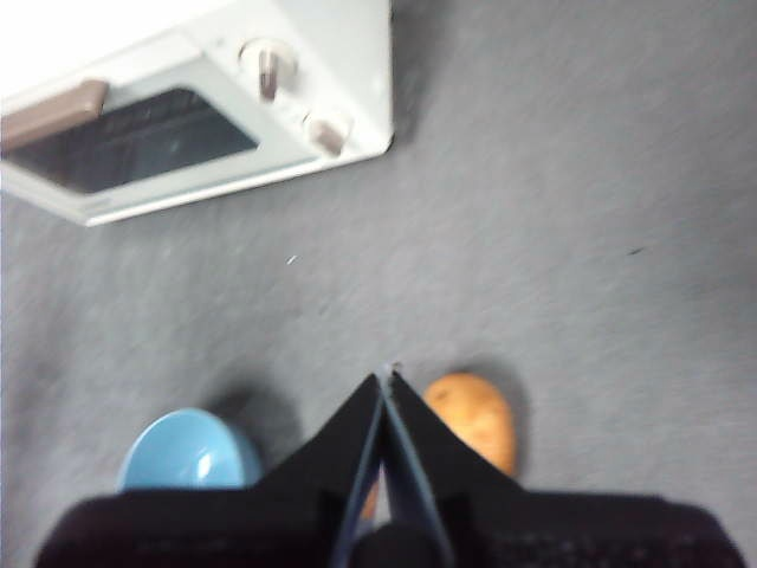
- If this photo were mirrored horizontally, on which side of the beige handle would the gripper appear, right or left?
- Left
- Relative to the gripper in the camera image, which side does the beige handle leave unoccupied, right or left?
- Right
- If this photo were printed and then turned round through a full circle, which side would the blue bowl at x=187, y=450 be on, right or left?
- Left
